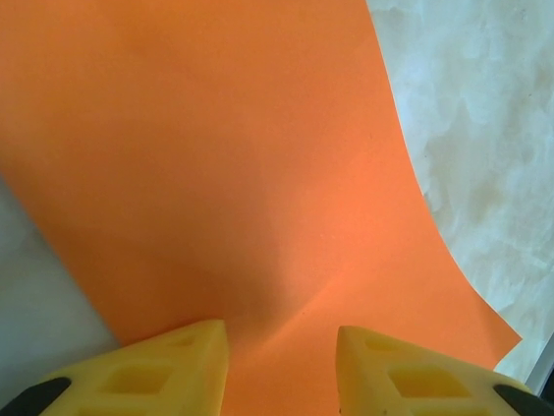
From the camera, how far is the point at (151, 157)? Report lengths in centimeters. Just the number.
7.6
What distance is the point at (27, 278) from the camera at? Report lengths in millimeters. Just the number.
67
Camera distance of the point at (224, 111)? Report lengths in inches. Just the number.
3.3
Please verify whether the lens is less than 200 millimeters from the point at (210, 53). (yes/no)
yes
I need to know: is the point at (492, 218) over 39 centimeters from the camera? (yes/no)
no
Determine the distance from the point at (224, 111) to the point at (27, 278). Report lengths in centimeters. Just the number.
5.0
